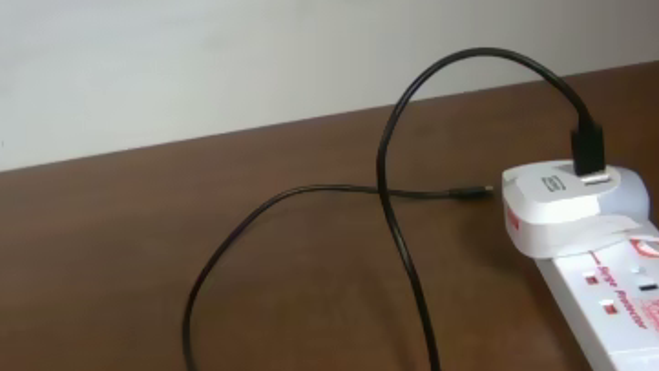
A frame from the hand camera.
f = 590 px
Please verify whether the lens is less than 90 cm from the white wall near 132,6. yes
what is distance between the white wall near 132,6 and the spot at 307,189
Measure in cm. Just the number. 25.4
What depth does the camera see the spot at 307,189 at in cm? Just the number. 50.0
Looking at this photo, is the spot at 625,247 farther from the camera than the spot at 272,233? no
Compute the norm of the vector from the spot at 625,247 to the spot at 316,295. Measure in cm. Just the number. 17.5
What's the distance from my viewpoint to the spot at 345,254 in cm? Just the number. 41.5
